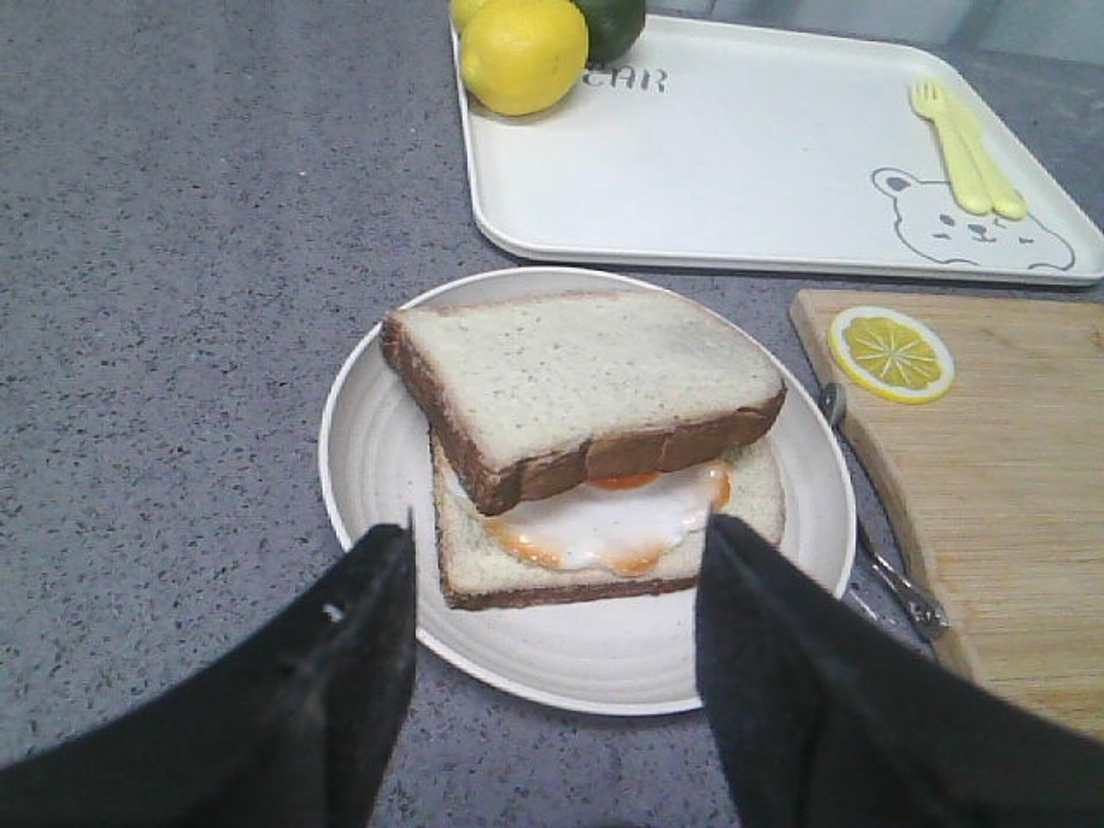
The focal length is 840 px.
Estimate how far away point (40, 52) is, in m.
0.47
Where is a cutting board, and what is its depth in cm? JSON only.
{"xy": [987, 473], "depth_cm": 35.8}
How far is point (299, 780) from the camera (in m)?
0.07
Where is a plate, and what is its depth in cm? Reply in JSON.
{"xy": [614, 656], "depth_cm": 28.9}
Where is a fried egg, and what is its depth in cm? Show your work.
Pixel: (614, 525)
Edges: (504, 546), (710, 512)
Size in the image = √((710 − 504)² + (546 − 512)²) = 209 px
Real size ≈ 7.8 cm
Distance = focal length × real size ÷ size in the image = 840 × 7.8 ÷ 209 = 31.3 cm
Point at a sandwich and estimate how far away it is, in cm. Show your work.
Pixel: (599, 418)
Edges: (433, 460), (769, 427)
Size in the image = √((769 − 433)² + (460 − 427)²) = 338 px
Real size ≈ 12.4 cm
Distance = focal length × real size ÷ size in the image = 840 × 12.4 ÷ 338 = 30.8 cm
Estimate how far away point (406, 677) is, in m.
0.11
